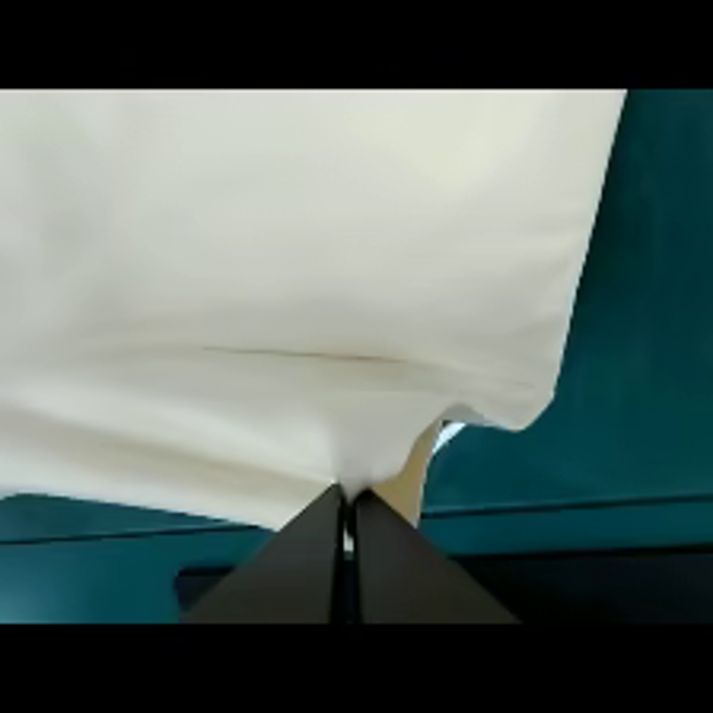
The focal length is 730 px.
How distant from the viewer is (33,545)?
388 mm

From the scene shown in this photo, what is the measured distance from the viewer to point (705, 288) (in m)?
0.253

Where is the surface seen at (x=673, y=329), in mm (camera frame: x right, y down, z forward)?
(130, -24, 261)

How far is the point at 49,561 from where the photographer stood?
39.0cm

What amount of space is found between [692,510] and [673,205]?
0.121m

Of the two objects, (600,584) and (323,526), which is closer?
(323,526)

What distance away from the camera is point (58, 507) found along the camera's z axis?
0.371 metres

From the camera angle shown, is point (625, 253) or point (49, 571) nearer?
point (625, 253)

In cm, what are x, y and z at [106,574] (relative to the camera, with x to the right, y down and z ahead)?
(-10.7, 9.4, 38.4)

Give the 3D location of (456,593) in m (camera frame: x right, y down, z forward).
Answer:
(0.022, 0.030, 0.110)

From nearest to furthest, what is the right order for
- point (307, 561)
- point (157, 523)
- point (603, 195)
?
point (307, 561) < point (603, 195) < point (157, 523)

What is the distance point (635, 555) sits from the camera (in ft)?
0.990

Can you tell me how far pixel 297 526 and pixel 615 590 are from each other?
0.223 meters

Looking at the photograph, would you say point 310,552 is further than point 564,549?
No

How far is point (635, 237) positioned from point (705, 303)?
0.035 m

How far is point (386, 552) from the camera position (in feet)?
0.416

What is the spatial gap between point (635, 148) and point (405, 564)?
184 millimetres

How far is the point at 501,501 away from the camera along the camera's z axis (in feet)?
1.009

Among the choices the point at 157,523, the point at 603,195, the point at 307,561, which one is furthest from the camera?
the point at 157,523

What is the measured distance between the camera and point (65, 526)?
0.376 metres

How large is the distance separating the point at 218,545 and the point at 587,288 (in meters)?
0.207

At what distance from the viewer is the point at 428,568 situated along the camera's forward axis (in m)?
0.120

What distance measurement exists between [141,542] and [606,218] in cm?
25.9
